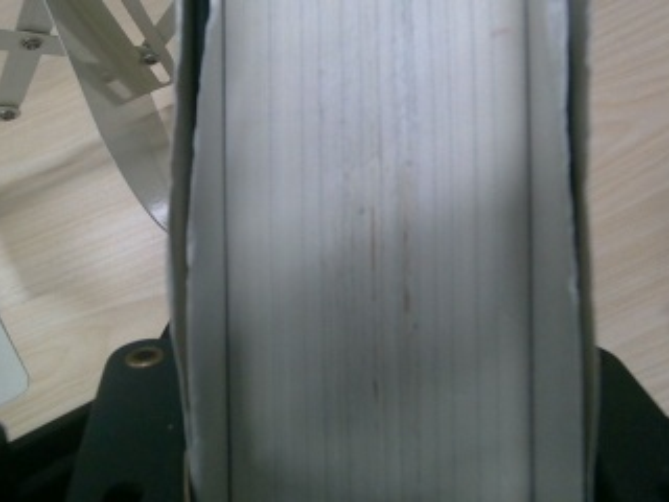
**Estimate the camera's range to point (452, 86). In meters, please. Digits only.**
0.058

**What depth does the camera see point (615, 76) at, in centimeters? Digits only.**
32.7

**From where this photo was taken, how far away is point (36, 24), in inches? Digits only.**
6.9

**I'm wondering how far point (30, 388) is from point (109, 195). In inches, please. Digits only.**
5.2

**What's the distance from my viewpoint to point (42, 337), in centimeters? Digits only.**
26.9

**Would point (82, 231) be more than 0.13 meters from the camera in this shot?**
Yes.

